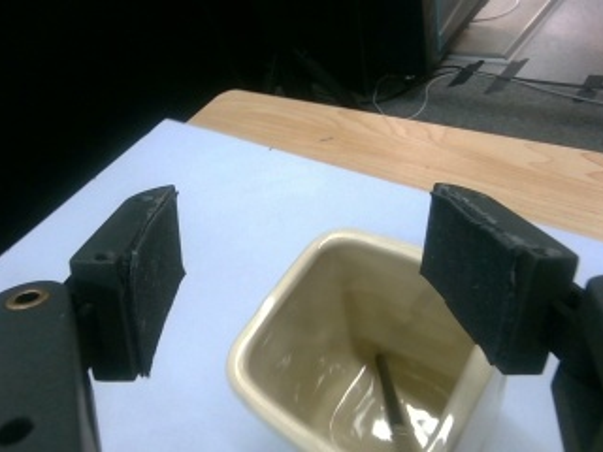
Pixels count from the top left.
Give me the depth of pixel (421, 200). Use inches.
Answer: The depth is 12.6 in.
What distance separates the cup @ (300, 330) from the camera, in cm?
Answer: Roughly 18.6 cm.
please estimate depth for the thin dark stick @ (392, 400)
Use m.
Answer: Roughly 0.224 m.
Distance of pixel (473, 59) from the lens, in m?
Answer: Depth: 1.606 m.
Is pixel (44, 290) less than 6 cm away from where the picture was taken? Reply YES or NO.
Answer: NO
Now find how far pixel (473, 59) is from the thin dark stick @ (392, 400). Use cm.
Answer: Around 167.7 cm, point to point.
